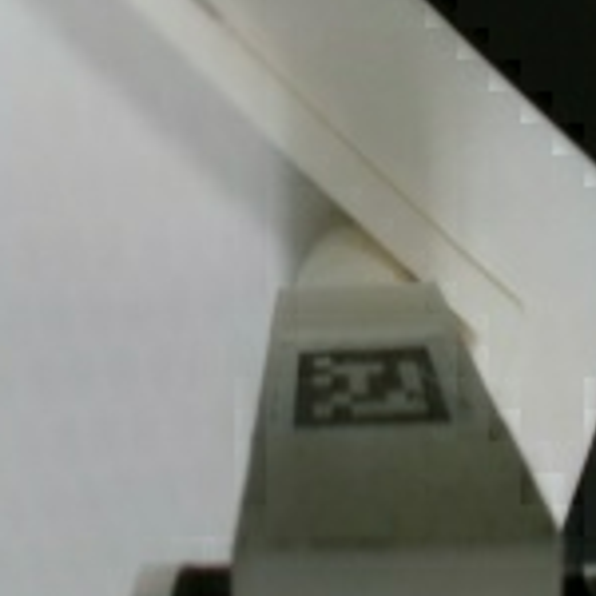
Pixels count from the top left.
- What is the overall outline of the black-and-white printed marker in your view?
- Four-sided, roughly rectangular
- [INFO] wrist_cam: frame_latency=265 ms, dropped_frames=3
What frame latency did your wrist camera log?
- The logged frame latency was 265 ms.
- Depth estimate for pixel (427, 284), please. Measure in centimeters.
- approx. 12.2 cm
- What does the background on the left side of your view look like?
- It is a plain, pale surface with a soft grey shadow across it.
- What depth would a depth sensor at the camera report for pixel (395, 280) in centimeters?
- approx. 12.8 cm
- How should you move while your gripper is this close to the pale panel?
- Slowly and gently, without scraping it
